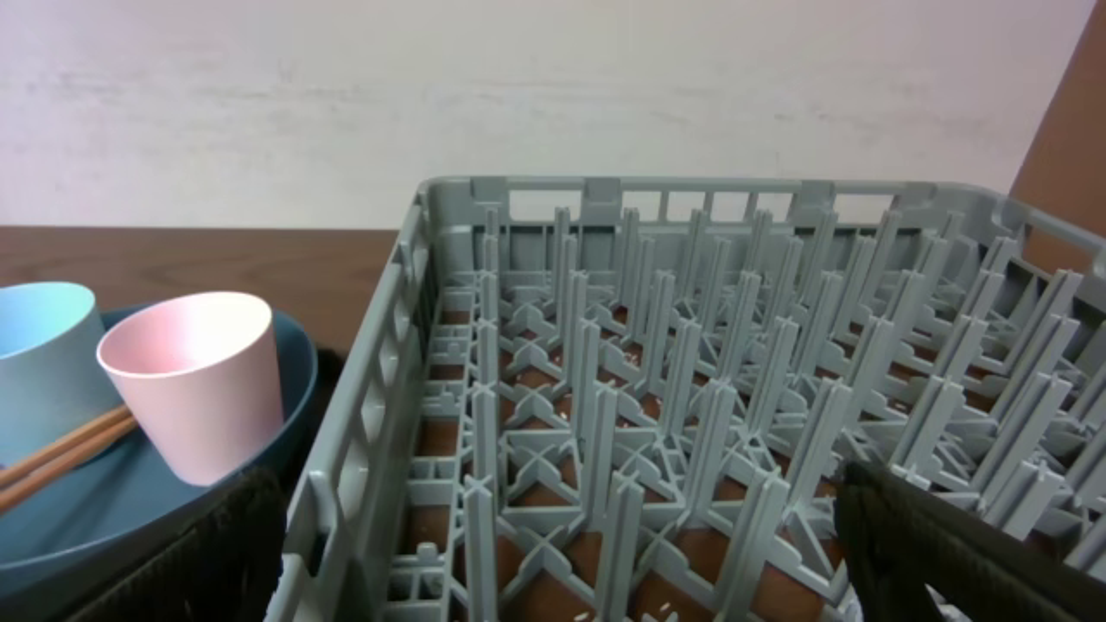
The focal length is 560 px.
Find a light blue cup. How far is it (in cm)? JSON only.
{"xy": [59, 394], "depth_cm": 27.3}
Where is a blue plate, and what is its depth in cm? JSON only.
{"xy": [101, 510], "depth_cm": 28.3}
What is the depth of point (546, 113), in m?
0.55
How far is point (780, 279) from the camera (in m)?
0.42
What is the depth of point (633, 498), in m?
0.20
